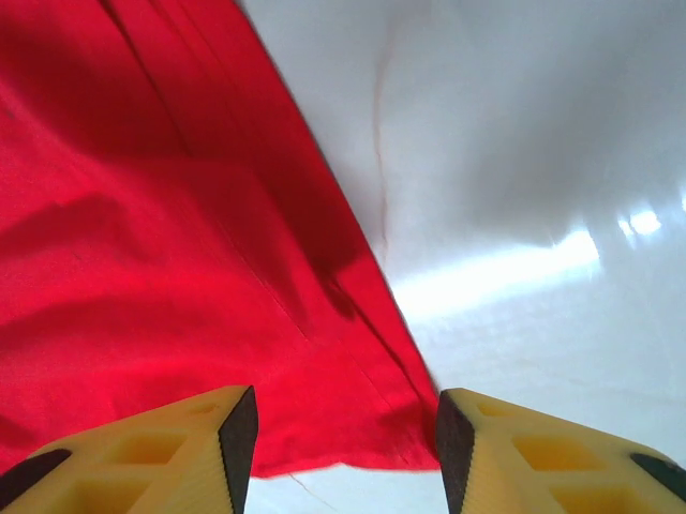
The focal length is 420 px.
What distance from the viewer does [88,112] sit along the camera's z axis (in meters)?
0.13

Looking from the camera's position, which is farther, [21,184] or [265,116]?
[21,184]

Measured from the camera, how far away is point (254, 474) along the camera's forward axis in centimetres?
22.5

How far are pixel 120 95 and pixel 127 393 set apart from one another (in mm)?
157

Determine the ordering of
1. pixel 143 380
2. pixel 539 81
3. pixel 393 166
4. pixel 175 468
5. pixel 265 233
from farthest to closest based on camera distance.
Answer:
1. pixel 143 380
2. pixel 265 233
3. pixel 393 166
4. pixel 539 81
5. pixel 175 468

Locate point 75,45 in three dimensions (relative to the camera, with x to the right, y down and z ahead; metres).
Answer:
(-0.080, -0.064, 0.126)

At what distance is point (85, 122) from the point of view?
134mm

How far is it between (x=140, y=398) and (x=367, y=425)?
12.2cm

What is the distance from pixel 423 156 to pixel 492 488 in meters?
0.08

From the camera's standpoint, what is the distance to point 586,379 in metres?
0.13

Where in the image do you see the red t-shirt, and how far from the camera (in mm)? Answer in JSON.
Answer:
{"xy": [161, 246], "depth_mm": 150}

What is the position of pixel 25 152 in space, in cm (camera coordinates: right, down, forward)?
(-11.5, -3.8, 15.2)

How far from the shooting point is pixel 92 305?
18.3 cm

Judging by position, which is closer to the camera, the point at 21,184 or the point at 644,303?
the point at 644,303

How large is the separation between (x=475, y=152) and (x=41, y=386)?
0.27m

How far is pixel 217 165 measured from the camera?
0.13m

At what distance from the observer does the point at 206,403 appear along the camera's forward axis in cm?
8.1

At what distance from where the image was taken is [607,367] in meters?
0.12
